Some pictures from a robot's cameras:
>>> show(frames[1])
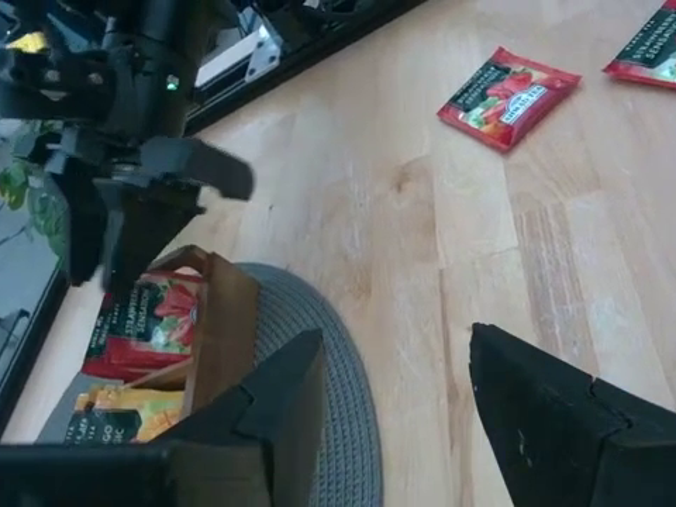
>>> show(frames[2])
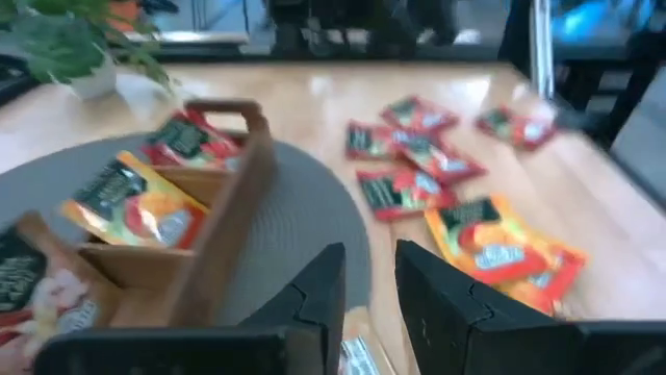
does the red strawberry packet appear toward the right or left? right
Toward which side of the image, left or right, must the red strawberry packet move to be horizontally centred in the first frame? left
